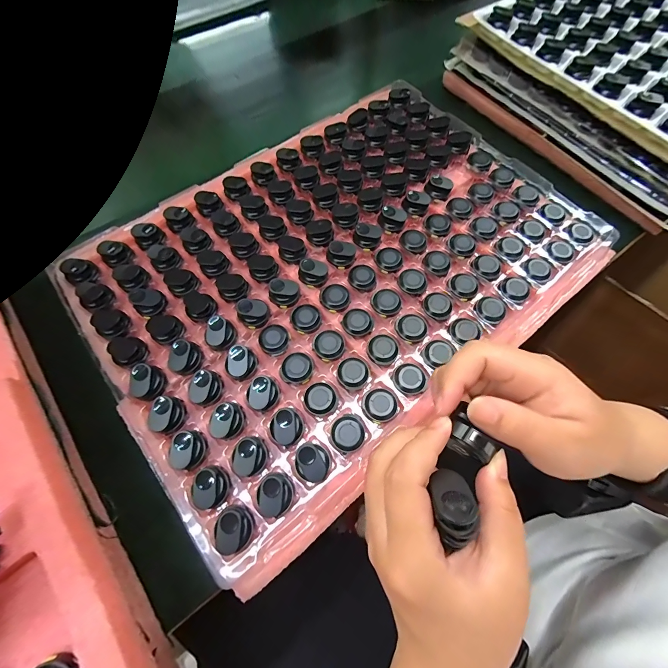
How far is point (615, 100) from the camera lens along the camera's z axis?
1.154ft

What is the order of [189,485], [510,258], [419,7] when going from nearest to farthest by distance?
[189,485], [510,258], [419,7]

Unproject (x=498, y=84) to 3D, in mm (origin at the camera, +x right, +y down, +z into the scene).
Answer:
(221, -336, 426)

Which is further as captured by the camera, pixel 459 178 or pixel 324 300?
pixel 459 178

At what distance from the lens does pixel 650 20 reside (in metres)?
0.416

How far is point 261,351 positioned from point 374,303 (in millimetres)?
122

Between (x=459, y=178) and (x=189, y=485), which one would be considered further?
(x=459, y=178)

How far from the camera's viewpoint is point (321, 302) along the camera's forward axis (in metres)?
0.319

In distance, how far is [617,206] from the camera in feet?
1.320

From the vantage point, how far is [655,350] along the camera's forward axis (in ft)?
1.566

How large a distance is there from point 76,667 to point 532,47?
0.705m

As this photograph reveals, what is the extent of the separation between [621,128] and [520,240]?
0.177 metres

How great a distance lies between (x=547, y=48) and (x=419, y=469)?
0.520 meters

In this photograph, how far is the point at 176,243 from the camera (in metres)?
0.345

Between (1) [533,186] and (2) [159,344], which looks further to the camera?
(1) [533,186]

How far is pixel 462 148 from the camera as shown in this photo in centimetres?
39.9

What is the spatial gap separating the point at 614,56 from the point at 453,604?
0.595 m

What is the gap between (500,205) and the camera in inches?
14.45

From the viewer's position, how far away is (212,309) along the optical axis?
314 mm

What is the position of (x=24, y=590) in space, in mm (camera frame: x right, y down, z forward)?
(-178, 148, 182)

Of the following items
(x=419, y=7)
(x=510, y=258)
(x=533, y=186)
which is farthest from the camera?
(x=419, y=7)

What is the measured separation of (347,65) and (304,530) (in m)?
0.894

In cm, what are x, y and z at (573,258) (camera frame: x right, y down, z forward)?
(25.6, -8.1, 33.8)
